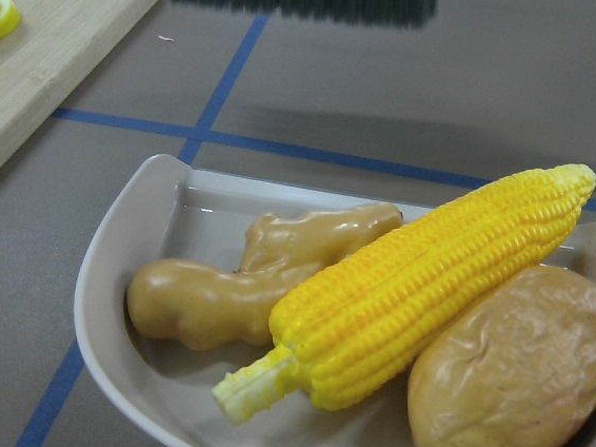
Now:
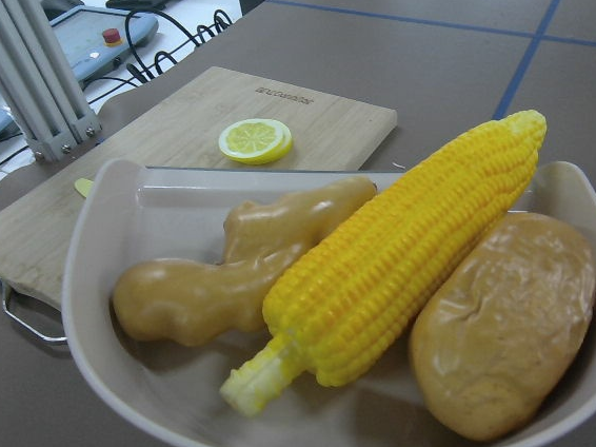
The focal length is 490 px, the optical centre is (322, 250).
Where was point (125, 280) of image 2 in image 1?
moved
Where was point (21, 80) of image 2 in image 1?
out of view
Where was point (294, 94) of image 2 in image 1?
out of view
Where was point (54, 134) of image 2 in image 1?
out of view
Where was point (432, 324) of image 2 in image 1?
moved
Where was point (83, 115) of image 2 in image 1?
out of view
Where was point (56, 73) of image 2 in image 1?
out of view
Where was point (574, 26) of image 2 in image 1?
out of view
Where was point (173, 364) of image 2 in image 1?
moved
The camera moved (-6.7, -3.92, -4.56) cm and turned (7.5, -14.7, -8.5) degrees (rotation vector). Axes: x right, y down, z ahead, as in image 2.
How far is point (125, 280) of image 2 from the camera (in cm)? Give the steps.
In image 1: it moved, so can't triangulate
Depth ≈ 20.9 cm
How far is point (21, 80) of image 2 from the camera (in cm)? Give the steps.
In image 1: out of view, so can't triangulate
Depth ≈ 43.6 cm
